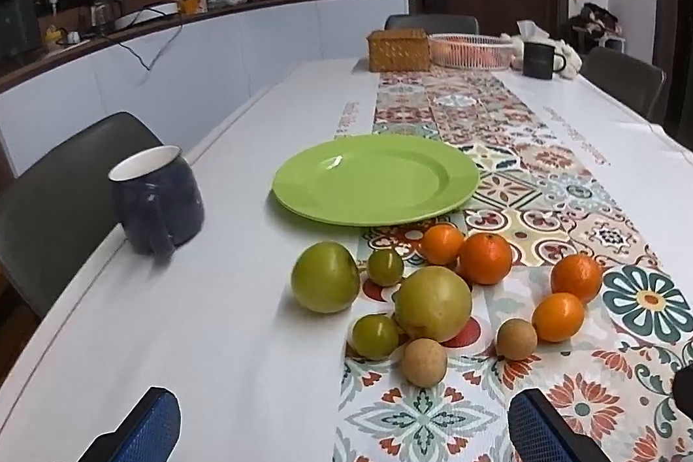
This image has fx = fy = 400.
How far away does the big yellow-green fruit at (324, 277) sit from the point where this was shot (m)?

0.261

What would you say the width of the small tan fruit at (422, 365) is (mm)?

26

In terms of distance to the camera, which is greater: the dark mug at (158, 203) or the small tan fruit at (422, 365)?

dark mug

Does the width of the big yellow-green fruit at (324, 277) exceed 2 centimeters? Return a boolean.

true

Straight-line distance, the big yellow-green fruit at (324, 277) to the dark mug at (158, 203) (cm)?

17.5

